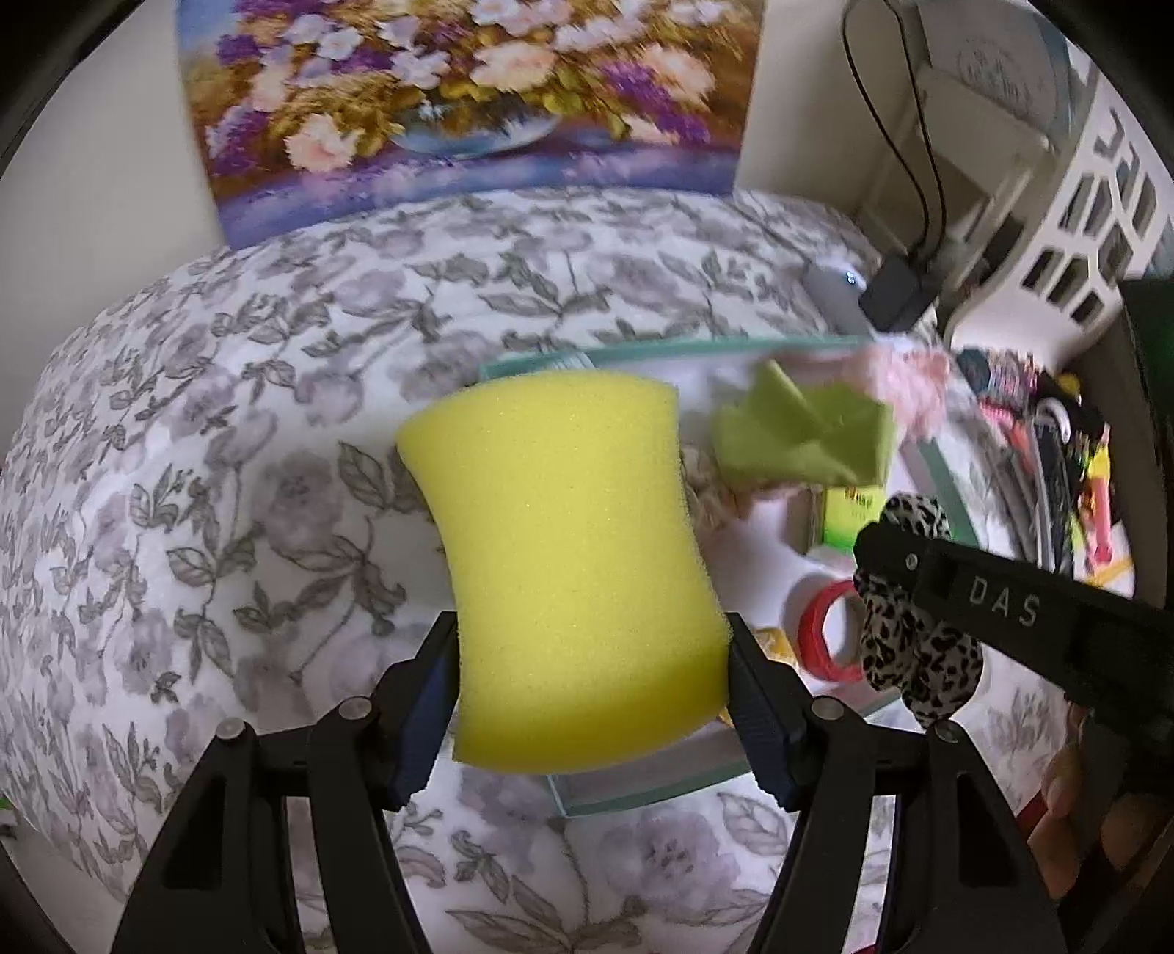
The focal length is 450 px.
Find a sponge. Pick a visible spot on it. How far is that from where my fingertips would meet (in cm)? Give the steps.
Where the fingertips would meet: pixel (584, 621), depth ≈ 13.1 cm
Sponge: pixel (580, 580), depth ≈ 9.6 cm
Forward = object depth − fingertip depth = 9.6 − 13.1 = -3.5 cm
Right of the fingertips ≈ -0.1 cm
Down from the fingertips ≈ -1.8 cm
Total distance = √(forward² + right² + down²) = √((-3.5)² + (-0.1)² + (-1.8)²) = 3.9 cm
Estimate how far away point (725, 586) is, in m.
0.227
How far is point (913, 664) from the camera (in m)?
0.125
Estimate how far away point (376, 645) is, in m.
0.205
